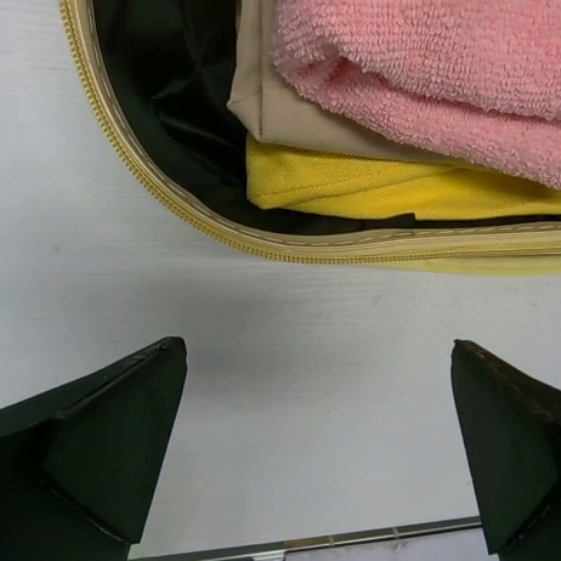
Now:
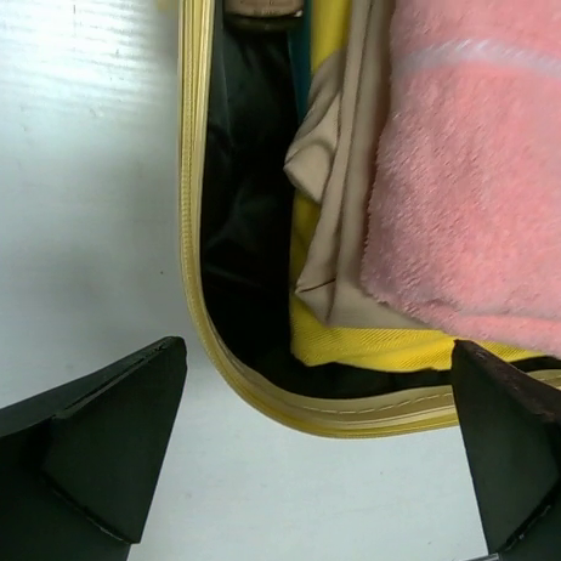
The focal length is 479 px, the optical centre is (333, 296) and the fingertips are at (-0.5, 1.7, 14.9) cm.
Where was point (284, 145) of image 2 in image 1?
out of view
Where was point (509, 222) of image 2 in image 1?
out of view
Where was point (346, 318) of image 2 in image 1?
[282, 133]
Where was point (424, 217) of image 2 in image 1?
out of view
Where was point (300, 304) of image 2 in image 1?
[248, 136]
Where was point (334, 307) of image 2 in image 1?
[264, 117]
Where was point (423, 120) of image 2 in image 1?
out of view
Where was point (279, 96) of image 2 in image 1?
out of view
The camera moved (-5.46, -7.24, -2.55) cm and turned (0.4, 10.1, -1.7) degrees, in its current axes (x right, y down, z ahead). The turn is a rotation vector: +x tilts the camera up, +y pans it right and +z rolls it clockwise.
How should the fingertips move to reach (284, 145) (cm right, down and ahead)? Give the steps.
Same point in image 1: out of view, so can't triangulate
Depth ≈ 25.1 cm
Right of the camera = (x - centre x) × depth / focal length = (284 - 333) × 25.1 / 479 = -2.6 cm
Down from the camera = (y - centre y) × depth / focal length = (145 - 296) × 25.1 / 479 = -7.9 cm
From the fingertips = (right, down, depth) - fingertips = (-2.6, -7.9, 25.1) - (-0.5, 1.7, 14.9) = (-2.1, -9.6, 10.2) cm
Is that point where the fingertips would close? no
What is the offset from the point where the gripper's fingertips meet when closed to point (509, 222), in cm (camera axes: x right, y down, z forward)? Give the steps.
Same point in image 1: out of view, so can't triangulate
Depth ≈ 15.7 cm
Right of the camera = (x - centre x) × depth / focal length = (509 - 333) × 15.7 / 479 = 5.8 cm
Down from the camera = (y - centre y) × depth / focal length = (222 - 296) × 15.7 / 479 = -2.4 cm
From the fingertips = (right, down, depth) - fingertips = (5.8, -2.4, 15.7) - (-0.5, 1.7, 14.9) = (6.3, -4.1, 0.8) cm
Is that point where the fingertips would close? no
